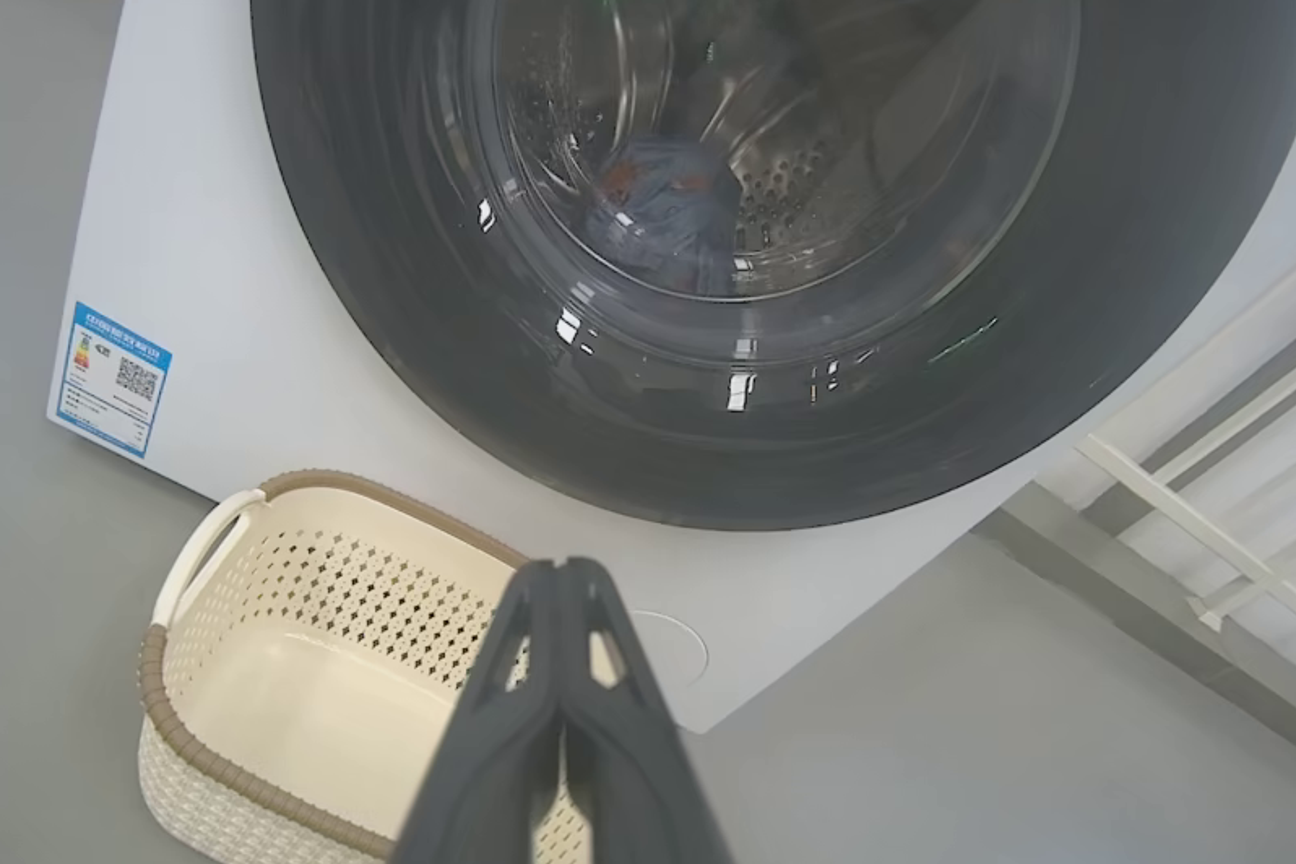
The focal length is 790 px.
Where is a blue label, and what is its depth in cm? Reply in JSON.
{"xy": [111, 377], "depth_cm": 53.7}
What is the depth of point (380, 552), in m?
0.548
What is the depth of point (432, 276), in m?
0.432
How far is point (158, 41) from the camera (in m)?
0.404
